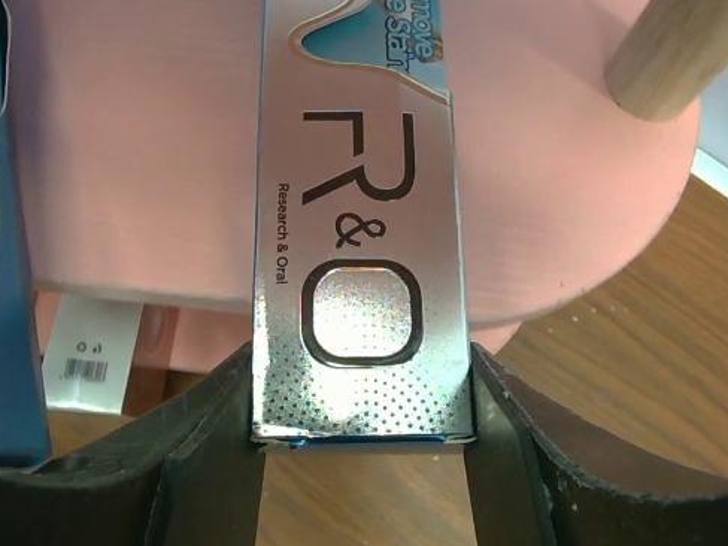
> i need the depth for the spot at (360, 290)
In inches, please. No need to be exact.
Somewhere near 5 in.
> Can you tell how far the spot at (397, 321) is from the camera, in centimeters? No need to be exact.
The camera is 12 cm from the spot at (397, 321).
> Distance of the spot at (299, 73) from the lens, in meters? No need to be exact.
Roughly 0.14 m from the viewpoint.
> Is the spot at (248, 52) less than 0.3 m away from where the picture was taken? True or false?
true
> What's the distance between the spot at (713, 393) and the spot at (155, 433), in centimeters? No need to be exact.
roughly 38 cm
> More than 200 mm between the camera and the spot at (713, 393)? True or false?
true
